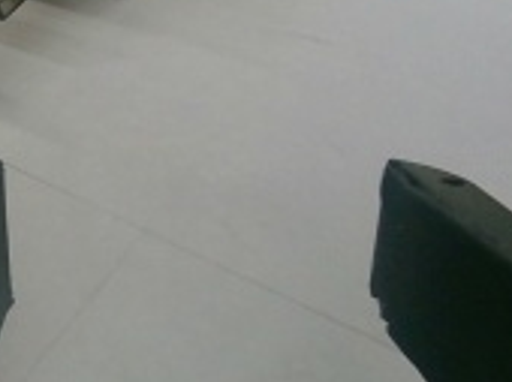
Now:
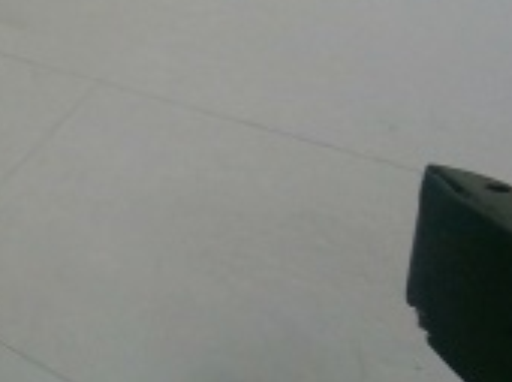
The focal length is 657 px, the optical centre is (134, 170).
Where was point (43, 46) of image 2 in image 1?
[80, 169]
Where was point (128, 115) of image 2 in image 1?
[177, 282]
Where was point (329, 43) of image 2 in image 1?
hidden
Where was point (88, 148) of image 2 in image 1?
[131, 325]
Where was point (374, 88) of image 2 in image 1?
hidden
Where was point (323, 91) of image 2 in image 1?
hidden
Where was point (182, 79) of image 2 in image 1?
[239, 236]
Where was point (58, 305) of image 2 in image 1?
out of view
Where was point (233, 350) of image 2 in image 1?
out of view
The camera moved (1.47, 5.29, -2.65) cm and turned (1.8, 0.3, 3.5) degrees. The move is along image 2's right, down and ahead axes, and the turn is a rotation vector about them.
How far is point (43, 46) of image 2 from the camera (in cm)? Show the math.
In image 1: (80, 169)
Lens distortion: small
With the camera's turn undone = (80, 169) rotated by (-1.8, -0.3, -3.5) degrees = (77, 193)
Shift in y = 193 - 46 = 147 px
Pixels from centre = 193 - 170 = 23 px
Depth = (focal length * move down - pixels from centre * move ahead) / shift = (657 * 5.29 - 23 * (-2.65)) / 147 = (3475.53 - (-60.95)) / 147 = 3536.48 / 147 = 24.1 cm
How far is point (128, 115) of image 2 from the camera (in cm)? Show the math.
In image 1: (177, 282)
Lens distortion: small
With the camera's turn undone = (177, 282) rotated by (-1.8, -0.3, -3.5) degrees = (181, 301)
Shift in y = 301 - 115 = 186 px
Pixels from centre = 301 - 170 = 131 px
Depth = (focal length * move down - pixels from centre * move ahead) / shift = (657 * 5.29 - 131 * (-2.65)) / 186 = (3475.53 - (-347.15)) / 186 = 3822.68 / 186 = 20.6 cm
